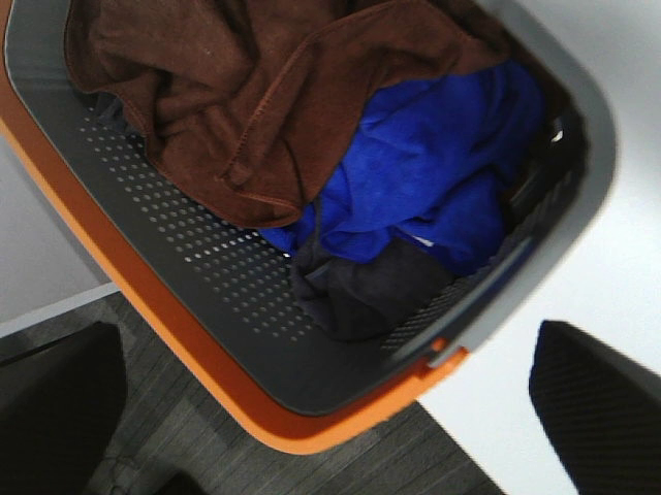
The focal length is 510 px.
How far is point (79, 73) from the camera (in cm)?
39.6
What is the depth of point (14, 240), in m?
0.433
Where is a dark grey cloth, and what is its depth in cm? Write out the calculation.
Location: (372, 293)
Endpoints: (317, 320), (399, 238)
Size in the image = sqrt((399 - 317)**2 + (320 - 238)**2) = 116 px
True size ~ 8.9 cm
Depth = focal length * true size / size in the image = 510 * 8.9 / 116 = 39.1 cm
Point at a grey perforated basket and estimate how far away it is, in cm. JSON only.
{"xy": [186, 258], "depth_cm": 38.2}
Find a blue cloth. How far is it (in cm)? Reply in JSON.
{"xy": [434, 175], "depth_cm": 33.1}
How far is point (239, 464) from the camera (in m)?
1.563
